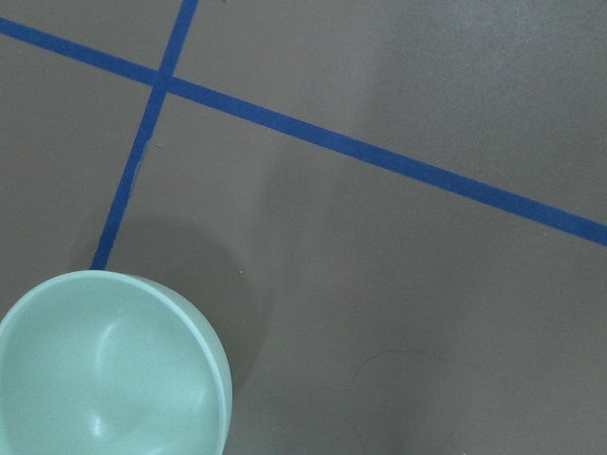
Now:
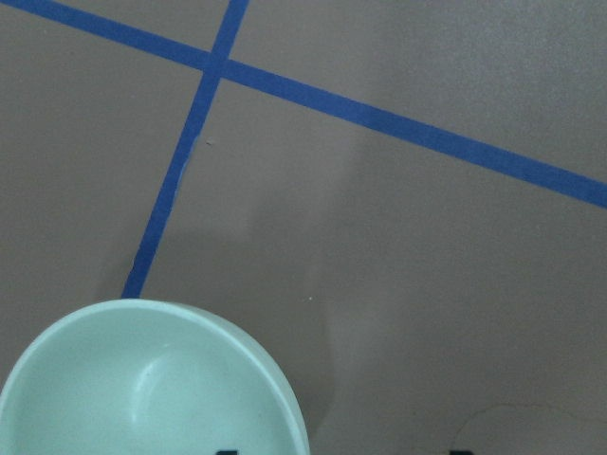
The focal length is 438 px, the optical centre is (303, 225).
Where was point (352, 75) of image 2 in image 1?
[272, 91]
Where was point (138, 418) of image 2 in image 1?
[103, 372]
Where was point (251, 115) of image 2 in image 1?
[192, 123]
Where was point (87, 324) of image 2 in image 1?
[57, 292]
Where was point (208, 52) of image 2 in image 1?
[155, 71]
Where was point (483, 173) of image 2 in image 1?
[373, 171]
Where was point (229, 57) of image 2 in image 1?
[174, 75]
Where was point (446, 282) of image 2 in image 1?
[345, 257]
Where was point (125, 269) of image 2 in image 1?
[91, 251]
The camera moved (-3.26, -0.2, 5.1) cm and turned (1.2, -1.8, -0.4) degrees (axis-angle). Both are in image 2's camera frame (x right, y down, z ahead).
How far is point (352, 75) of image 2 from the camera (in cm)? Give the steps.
Match in image 1: (272, 91)
Lens distortion: small
With the camera's turn undone = (272, 91) rotated by (-1.2, 1.8, 0.4) degrees = (287, 101)
Parallax in x = 287 - 352 = -65 px
Pixels from centre = 287 - 303 = -16 px
Depth = (focal length * move right - pixels from centre * move ahead) / parallax = (438 * (-3.26) - (-16) * 5.1) / (-65) = (-1427.88 - (-81.6)) / (-65) = -1346.28 / (-65) = 20.7 cm
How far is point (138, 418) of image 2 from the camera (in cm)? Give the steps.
Match in image 1: (103, 372)
Lens distortion: small
With the camera's turn undone = (103, 372) rotated by (-1.2, 1.8, 0.4) degrees = (117, 379)
Parallax in y = 379 - 418 = -39 px
Pixels from centre = 379 - 225 = 154 px
Depth = (focal length * move down - pixels from centre * move ahead) / parallax = (438 * (-0.2) - 154 * 5.1) / (-39) = (-87.6 - 785.4) / (-39) = -873 / (-39) = 22.4 cm
